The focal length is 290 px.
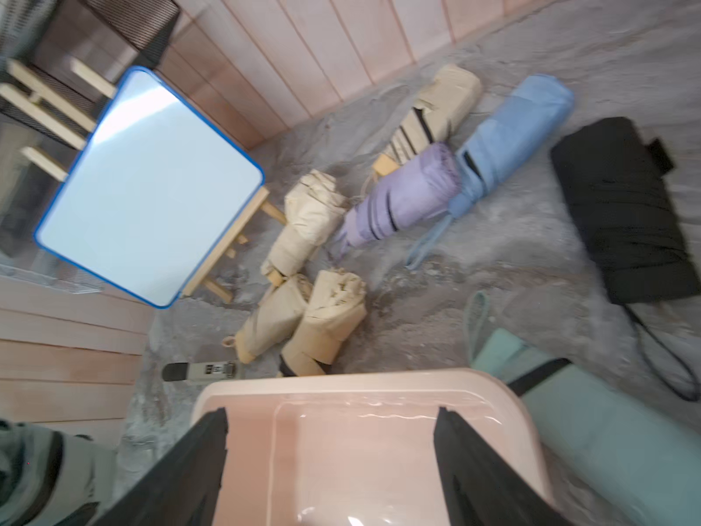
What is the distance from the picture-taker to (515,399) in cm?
18.1

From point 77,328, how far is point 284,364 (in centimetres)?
57.5

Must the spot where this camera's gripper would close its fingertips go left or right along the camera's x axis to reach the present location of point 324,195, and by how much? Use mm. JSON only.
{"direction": "left", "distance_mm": 35}

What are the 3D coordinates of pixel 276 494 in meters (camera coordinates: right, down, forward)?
(-0.085, 0.246, 0.332)

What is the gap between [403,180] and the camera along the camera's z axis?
14.20 inches

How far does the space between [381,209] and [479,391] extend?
0.240 metres

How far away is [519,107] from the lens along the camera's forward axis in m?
0.322

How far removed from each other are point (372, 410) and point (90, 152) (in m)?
0.495

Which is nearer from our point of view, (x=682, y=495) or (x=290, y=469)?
(x=682, y=495)

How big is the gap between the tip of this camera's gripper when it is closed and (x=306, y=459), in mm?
324

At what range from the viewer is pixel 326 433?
0.367 meters

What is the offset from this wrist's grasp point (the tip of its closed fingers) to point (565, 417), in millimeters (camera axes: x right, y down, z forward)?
(170, 62, 143)

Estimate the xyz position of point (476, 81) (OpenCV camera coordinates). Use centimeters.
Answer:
(15.4, -20.8, 36.9)

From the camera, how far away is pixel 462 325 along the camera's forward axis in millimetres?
329

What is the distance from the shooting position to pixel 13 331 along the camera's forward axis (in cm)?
53.9

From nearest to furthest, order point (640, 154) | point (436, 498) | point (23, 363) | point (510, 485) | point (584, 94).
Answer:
1. point (510, 485)
2. point (640, 154)
3. point (436, 498)
4. point (584, 94)
5. point (23, 363)

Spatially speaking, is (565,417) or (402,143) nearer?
(565,417)

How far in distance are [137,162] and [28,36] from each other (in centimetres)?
19.1

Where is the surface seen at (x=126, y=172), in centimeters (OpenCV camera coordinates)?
(-32.8, -12.3, 40.8)

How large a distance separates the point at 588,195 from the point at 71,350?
920 millimetres

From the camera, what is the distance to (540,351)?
271mm

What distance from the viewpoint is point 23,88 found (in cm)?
36.5

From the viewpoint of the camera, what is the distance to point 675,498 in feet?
0.646

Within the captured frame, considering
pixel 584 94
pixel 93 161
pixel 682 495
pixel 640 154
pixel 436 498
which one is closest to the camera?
pixel 682 495

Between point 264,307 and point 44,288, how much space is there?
52.4 centimetres

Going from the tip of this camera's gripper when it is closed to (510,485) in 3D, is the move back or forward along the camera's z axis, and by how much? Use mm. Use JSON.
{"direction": "back", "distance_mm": 31}

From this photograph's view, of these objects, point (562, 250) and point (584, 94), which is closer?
point (562, 250)
